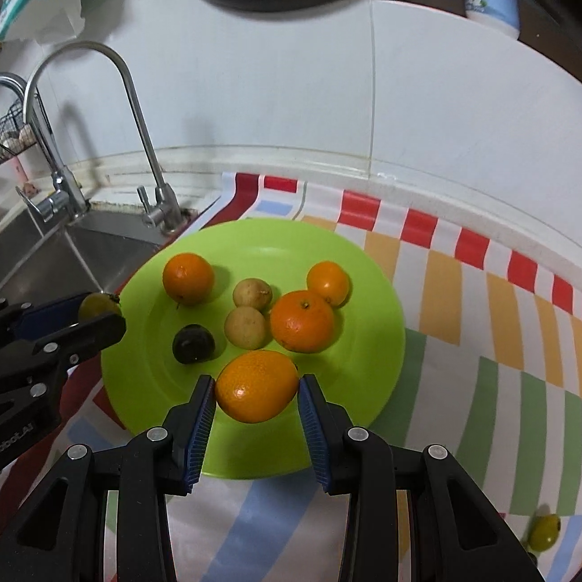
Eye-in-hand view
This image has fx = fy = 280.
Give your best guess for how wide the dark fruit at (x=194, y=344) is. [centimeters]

~2.8 centimeters.

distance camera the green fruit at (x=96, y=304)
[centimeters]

~14.5 centimeters.

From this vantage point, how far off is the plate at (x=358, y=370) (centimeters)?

~15.8 centimeters.

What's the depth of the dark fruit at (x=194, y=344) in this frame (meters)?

~0.171 meters.

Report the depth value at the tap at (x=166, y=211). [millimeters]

~304 millimeters.

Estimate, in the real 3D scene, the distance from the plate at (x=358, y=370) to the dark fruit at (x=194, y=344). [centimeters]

~10.4 centimeters.

